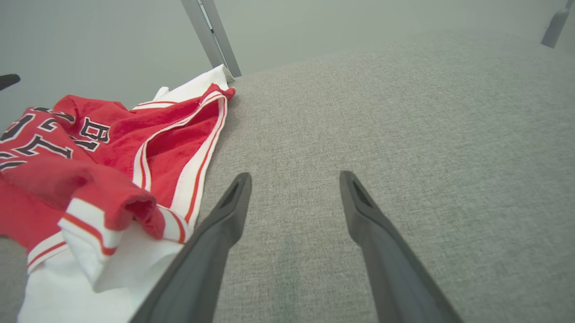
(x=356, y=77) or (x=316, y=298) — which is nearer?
(x=316, y=298)

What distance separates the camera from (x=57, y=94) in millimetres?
672

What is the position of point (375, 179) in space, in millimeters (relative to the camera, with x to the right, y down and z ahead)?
(61, 13, 152)

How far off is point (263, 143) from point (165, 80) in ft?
2.039

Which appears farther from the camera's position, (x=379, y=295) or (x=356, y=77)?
(x=356, y=77)

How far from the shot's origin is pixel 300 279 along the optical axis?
12.1 cm

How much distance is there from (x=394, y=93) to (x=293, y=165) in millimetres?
129

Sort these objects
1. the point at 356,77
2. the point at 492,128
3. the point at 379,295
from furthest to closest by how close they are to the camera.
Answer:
the point at 356,77 > the point at 492,128 > the point at 379,295

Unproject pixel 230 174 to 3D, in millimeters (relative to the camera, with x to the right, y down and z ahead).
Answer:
(-46, 12, 183)

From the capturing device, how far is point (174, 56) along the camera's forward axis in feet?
2.039

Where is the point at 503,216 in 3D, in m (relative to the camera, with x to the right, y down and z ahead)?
(0.121, 0.031, 0.119)

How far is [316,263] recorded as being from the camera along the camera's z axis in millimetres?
124

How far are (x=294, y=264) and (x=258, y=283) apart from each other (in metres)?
0.023

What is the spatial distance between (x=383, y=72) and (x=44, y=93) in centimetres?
97.9

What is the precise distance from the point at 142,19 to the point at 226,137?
565 millimetres

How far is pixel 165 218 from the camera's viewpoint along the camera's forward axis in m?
0.130

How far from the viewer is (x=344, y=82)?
9.82 inches

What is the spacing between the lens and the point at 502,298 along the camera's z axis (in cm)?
9.7

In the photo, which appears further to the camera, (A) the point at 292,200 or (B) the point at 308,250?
(A) the point at 292,200

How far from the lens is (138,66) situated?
63.2 centimetres

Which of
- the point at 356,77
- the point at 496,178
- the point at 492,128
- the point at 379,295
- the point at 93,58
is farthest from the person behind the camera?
the point at 93,58

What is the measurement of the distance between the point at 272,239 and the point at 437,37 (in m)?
0.347

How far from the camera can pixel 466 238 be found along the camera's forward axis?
0.117 meters
